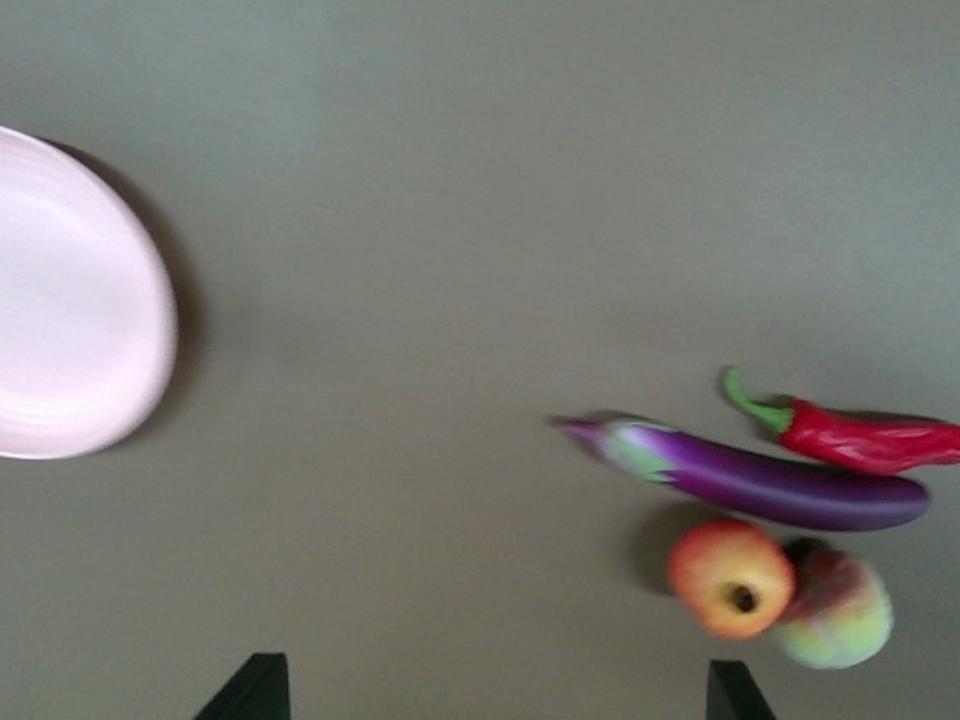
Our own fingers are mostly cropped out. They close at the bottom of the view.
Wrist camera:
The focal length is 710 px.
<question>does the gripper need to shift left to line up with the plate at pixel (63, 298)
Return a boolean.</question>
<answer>True</answer>
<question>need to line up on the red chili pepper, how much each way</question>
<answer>8.5 in right; 1.1 in up.</answer>
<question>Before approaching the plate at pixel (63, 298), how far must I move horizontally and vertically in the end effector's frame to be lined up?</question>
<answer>11.1 in left; 4.7 in up.</answer>
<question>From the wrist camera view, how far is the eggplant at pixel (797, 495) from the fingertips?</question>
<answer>Around 13.0 in.</answer>
